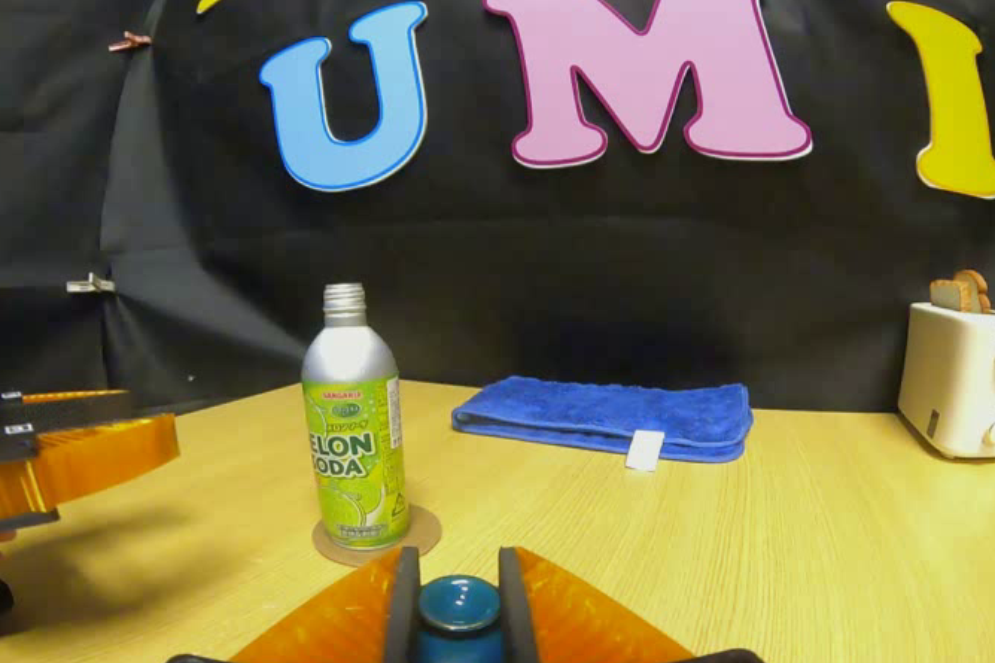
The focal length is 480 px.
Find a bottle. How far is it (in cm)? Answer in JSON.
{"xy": [350, 373], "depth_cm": 29.2}
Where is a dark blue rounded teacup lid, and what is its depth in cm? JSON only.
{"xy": [456, 599], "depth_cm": 10.7}
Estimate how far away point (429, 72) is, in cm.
58.1
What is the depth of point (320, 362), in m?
0.294
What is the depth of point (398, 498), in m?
0.323
